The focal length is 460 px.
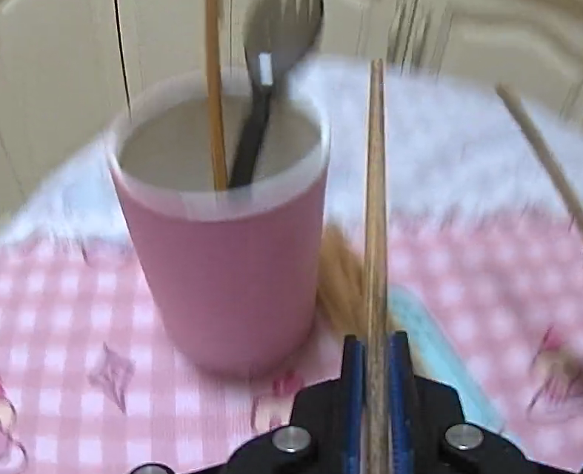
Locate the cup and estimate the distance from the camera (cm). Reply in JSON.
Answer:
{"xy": [227, 258], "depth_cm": 15.2}

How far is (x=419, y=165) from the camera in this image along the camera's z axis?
31.9cm

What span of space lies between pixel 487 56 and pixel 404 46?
157mm

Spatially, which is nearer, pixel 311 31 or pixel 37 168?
pixel 311 31

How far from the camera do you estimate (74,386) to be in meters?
0.20

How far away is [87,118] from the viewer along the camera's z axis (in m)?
1.20

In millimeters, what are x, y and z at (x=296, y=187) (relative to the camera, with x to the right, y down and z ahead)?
(2, -15, 143)

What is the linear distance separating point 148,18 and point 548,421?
1193mm

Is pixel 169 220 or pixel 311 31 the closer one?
pixel 169 220

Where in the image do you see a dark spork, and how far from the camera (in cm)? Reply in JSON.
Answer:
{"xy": [271, 65], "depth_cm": 17.4}

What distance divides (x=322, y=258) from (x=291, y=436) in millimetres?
179

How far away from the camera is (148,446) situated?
7.29 inches

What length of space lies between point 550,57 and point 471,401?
680 mm

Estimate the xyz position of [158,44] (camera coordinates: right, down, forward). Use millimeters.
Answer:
(-365, -498, 1094)

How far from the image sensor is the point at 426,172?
315 millimetres

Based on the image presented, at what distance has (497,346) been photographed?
8.74 inches

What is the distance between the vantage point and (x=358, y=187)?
301mm

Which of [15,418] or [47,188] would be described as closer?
[15,418]

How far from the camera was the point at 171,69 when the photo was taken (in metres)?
1.13
